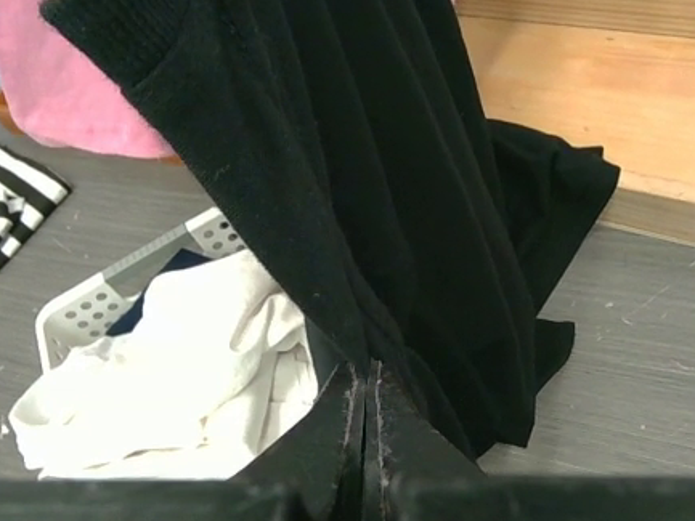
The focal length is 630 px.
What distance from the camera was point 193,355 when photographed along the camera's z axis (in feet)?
1.25

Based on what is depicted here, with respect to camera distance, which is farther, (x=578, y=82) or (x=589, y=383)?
(x=578, y=82)

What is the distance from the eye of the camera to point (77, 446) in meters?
0.39

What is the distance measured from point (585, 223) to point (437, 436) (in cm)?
43.5

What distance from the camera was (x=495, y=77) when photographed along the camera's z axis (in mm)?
628

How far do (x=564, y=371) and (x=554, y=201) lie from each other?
0.13 metres

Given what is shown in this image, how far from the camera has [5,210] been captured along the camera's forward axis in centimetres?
71.9

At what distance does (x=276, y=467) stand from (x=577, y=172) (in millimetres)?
436

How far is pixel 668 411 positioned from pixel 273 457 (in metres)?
0.40

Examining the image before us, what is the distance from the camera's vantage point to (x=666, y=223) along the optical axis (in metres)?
0.47

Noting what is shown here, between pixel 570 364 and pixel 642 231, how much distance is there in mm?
127

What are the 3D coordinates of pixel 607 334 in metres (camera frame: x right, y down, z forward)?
(0.192, 0.054, 0.453)

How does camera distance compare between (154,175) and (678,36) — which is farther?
(154,175)

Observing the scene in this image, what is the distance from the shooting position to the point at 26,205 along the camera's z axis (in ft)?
2.38

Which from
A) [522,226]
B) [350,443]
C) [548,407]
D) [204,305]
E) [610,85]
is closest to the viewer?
[350,443]

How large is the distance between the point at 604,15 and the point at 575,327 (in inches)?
13.02

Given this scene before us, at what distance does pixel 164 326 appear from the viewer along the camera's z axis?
0.41 m

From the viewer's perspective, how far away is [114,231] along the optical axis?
674 millimetres

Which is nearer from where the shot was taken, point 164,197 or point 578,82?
point 578,82

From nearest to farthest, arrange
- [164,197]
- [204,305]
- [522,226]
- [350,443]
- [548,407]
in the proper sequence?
[350,443] → [204,305] → [548,407] → [522,226] → [164,197]

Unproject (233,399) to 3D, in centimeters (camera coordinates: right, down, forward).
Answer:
(-6.8, 8.3, 37.4)

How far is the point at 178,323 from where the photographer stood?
0.40 meters

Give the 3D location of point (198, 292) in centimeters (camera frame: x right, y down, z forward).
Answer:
(-9.1, 2.0, 39.0)
